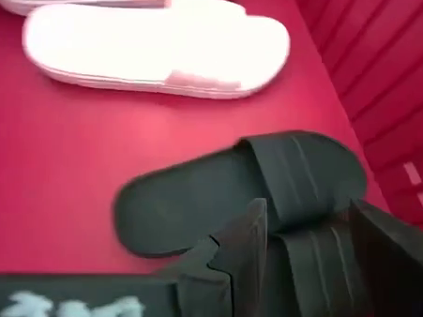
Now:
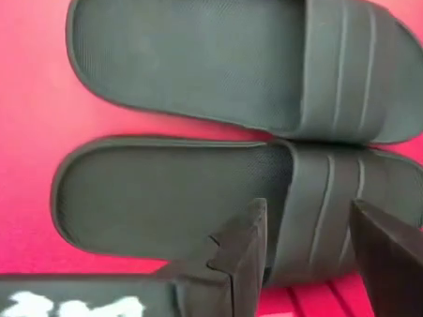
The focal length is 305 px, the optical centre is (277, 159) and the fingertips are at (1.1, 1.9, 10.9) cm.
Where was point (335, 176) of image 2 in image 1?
[319, 244]
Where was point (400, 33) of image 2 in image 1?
[317, 140]
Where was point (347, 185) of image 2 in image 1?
[330, 247]
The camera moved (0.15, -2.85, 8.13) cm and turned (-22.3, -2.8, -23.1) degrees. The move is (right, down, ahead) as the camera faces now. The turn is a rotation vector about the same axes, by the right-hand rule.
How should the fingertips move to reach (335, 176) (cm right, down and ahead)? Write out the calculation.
In image 1: (319, 244)
Lens distortion: small
Corrected for the turn = (319, 244) rotated by (22.3, 2.8, 23.1) degrees = (320, 139)
Shift in y = 139 − 176 = -37 px
Pixels from centre = 139 − 159 = -20 px
Depth = (focal length × move down − pixels from centre × move ahead) ÷ shift = (305 × (-2.85) − (-20) × 8.13) ÷ (-37) = (-869.25 − (-162.6)) ÷ (-37) = -706.65 ÷ (-37) = 19.1 cm
Right of the camera = (x − centre x) × depth ÷ focal length = (335 − 277) × 19.1 ÷ 305 = 3.6 cm
Down from the camera = (y − centre y) × depth ÷ focal length = (176 − 159) × 19.1 ÷ 305 = 1.1 cm
Offset = (right, down, depth) − fingertips = (3.6, 1.1, 19.1) − (1.1, 1.9, 10.9) = (2.5, -0.8, 8.2) cm
Between the fingers? no
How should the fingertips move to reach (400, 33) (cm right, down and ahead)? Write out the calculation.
In image 1: (317, 140)
Lens distortion: small
Corrected for the turn = (317, 140) rotated by (22.3, 2.8, 23.1) degrees = (367, 37)
Shift in x = 367 − 400 = -33 px
Pixels from centre = 367 − 277 = 90 px
Depth = (focal length × move right − pixels from centre × move ahead) ÷ shift = (305 × 0.15 − 90 × 8.13) ÷ (-33) = (45.75 − 731.7) ÷ (-33) = -685.95 ÷ (-33) = 20.8 cm
Right of the camera ≈ 8.5 cm
Down from the camera ≈ -8.7 cm
Offset = (right, down, depth) − fingertips = (8.5, -8.7, 20.8) − (1.1, 1.9, 10.9) = (7.4, -10.6, 9.9) cm
Between the fingers? no
